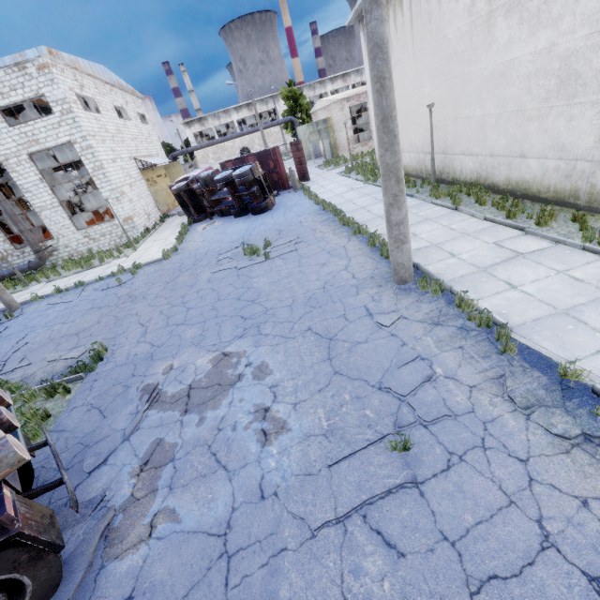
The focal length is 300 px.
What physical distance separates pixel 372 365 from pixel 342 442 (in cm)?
158

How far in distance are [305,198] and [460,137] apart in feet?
31.2

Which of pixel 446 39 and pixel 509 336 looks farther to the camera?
pixel 446 39

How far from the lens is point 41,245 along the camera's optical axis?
2134 cm

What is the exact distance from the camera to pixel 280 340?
22.1 ft

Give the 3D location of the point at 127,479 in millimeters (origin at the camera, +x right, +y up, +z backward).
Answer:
(-2684, -2801, -4680)

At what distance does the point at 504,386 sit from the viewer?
4.33 meters

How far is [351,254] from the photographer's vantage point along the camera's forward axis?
9.75 meters

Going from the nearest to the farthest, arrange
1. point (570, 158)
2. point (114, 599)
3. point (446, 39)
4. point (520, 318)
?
point (114, 599) < point (520, 318) < point (570, 158) < point (446, 39)

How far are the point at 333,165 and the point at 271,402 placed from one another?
2677cm

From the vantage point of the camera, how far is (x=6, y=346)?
10812 millimetres

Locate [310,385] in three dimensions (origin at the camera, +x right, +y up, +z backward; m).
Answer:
(0.19, -1.53, -5.34)

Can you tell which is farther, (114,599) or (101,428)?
(101,428)

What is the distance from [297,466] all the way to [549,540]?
8.95 ft

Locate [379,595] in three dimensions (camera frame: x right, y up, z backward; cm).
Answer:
(75, -280, -284)

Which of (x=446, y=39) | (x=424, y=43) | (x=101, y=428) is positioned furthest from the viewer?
(x=424, y=43)

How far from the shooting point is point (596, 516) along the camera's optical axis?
2910 mm

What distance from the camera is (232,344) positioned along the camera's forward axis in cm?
711

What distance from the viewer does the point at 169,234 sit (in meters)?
20.7

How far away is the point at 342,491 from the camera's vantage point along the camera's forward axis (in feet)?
12.0

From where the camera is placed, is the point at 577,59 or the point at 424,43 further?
the point at 424,43

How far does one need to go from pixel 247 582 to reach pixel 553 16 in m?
12.7

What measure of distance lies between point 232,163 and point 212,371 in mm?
21703
